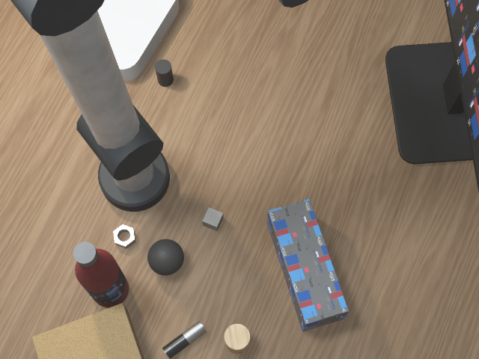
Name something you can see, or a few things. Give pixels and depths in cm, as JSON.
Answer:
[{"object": "bottle", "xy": [100, 275], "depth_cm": 117.5}, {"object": "battery", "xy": [184, 339], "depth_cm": 128.8}]

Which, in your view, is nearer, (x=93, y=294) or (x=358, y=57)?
(x=93, y=294)

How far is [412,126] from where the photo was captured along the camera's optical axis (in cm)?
141.7

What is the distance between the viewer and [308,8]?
4.937ft

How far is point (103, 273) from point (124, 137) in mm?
194

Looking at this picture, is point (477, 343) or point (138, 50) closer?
point (477, 343)

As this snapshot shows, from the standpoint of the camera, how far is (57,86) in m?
1.455

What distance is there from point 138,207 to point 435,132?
20.12 inches

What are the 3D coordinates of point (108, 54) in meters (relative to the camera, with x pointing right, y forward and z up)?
(-0.149, 0.954, 0.141)

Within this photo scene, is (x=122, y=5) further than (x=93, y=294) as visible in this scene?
Yes

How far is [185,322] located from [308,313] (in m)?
0.200

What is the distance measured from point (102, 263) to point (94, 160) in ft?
0.943

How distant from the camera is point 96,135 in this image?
1142 millimetres

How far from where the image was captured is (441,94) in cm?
143.7

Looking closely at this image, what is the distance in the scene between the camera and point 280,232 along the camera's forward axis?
4.246 feet

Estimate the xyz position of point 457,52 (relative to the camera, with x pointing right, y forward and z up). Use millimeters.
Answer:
(339, 1308, 197)

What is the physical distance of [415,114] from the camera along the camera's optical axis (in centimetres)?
142.5

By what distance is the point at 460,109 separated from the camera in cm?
140.9
